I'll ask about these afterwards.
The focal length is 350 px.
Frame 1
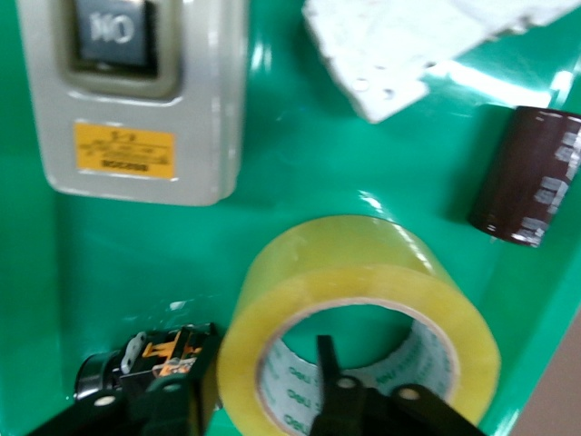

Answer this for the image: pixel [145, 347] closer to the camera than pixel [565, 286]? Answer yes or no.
no
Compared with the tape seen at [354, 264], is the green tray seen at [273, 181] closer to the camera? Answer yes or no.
no
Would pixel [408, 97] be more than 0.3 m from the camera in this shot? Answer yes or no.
no
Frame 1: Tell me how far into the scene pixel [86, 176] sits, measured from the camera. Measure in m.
0.111
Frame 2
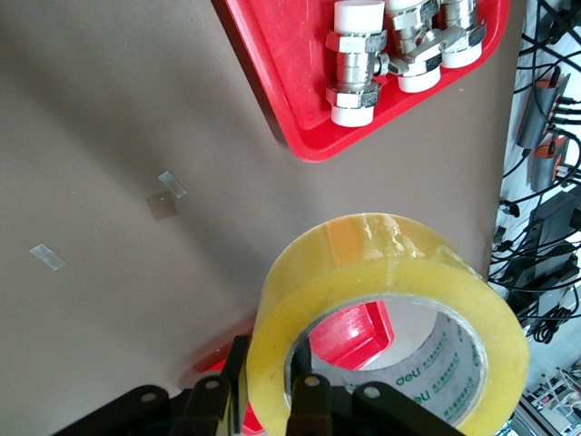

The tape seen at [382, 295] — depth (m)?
0.122
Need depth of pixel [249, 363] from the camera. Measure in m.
0.134
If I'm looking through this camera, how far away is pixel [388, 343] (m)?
0.687
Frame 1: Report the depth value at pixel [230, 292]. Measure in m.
0.178
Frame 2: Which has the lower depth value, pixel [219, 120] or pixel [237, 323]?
pixel [219, 120]
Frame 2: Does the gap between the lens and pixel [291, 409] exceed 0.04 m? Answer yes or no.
yes
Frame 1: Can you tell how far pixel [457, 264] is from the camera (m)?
0.169
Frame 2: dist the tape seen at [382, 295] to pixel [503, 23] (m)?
0.377
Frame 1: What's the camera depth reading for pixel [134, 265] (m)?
0.173
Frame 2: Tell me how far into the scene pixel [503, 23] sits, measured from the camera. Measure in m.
0.357
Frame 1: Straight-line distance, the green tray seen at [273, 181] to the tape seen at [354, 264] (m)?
0.058
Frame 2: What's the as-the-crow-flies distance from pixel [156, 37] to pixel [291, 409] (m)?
0.272
